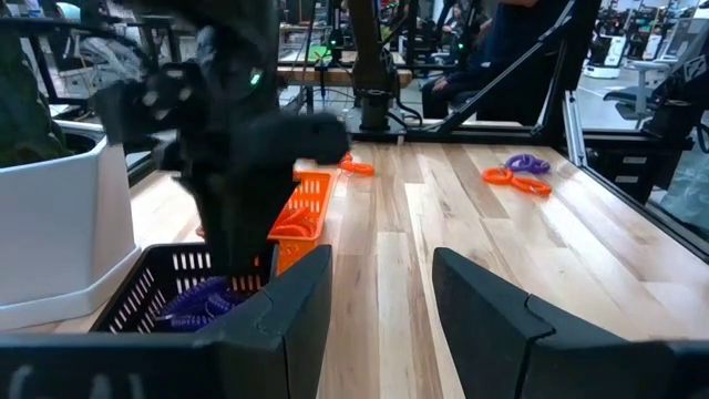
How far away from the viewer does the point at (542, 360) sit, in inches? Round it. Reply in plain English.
2 inches, roughly.
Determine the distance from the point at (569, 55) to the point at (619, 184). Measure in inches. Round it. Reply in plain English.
approx 12 inches
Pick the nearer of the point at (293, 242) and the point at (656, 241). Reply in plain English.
The point at (293, 242).
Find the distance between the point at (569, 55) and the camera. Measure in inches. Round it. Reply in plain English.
25 inches, roughly.
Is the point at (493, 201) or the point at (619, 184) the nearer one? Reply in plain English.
The point at (493, 201) is nearer.
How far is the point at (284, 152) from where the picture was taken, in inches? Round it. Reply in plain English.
It's about 7 inches away.
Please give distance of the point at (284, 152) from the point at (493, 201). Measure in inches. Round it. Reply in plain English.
I get 15 inches.
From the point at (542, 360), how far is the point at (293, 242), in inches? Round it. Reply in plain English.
Around 11 inches.
